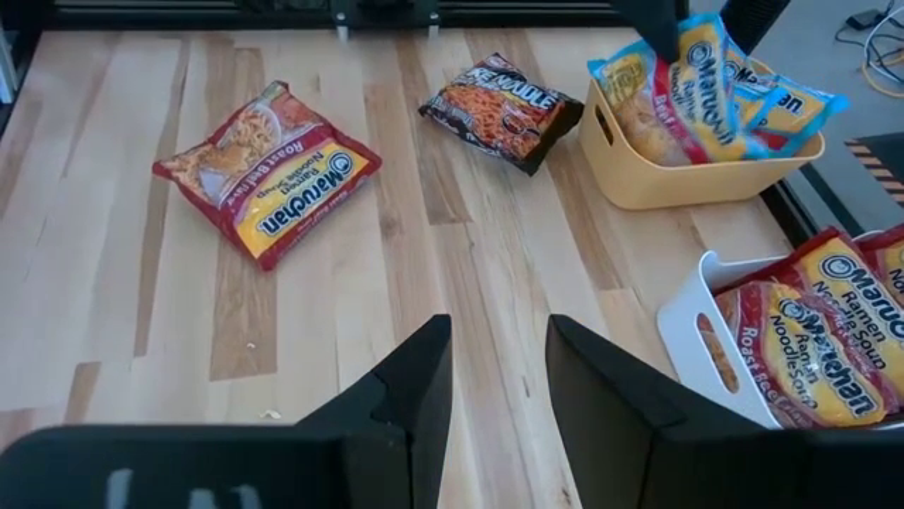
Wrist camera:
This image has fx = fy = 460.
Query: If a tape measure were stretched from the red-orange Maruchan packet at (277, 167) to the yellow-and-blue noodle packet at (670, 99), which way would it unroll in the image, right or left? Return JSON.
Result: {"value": "right"}
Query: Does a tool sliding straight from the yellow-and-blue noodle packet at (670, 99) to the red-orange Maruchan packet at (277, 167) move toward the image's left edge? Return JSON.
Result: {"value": "yes"}
